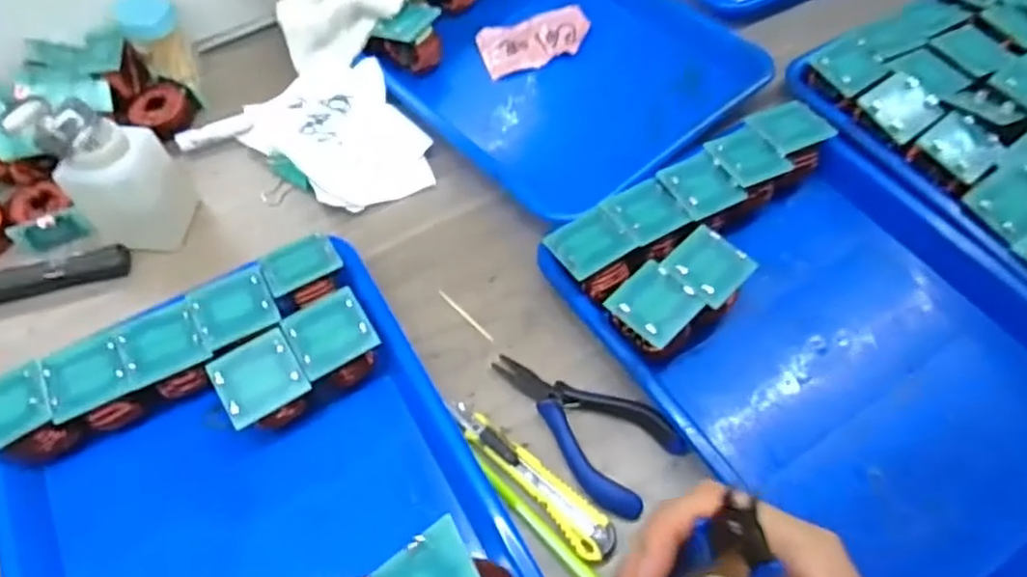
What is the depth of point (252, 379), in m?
0.386
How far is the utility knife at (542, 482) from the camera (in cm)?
39.6
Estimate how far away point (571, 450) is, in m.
0.398
